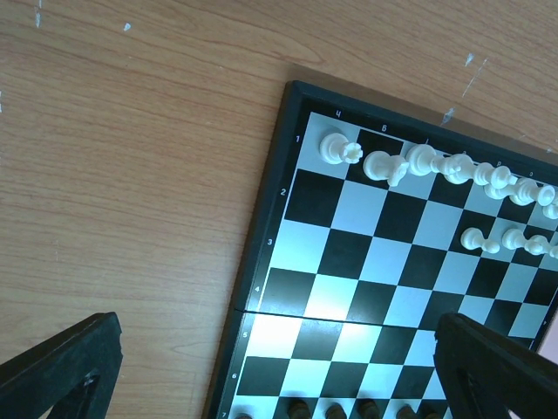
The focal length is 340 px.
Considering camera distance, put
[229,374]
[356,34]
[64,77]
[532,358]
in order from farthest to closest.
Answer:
[229,374], [356,34], [64,77], [532,358]

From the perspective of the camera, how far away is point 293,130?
19.3cm

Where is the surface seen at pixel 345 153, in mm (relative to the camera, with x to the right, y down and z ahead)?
(36, -30, 174)

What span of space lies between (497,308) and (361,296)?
127 mm

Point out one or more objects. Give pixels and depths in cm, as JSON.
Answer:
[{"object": "board", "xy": [349, 263], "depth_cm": 22.5}]

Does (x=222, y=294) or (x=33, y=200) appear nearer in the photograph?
(x=33, y=200)

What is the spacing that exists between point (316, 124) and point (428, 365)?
211 millimetres

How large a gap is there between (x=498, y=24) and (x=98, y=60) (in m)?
0.249

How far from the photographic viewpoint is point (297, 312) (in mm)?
225

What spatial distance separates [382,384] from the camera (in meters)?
0.262

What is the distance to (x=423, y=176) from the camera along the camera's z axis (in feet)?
0.725

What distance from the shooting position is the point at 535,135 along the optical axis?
256 millimetres

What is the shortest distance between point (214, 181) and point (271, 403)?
0.531 feet

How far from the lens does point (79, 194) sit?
18.9cm

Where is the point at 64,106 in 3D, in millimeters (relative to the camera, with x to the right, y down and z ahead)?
(-110, -54, 176)

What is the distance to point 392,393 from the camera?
26.7cm

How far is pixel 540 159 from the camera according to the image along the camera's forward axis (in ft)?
0.863

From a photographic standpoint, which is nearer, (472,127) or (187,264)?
(187,264)
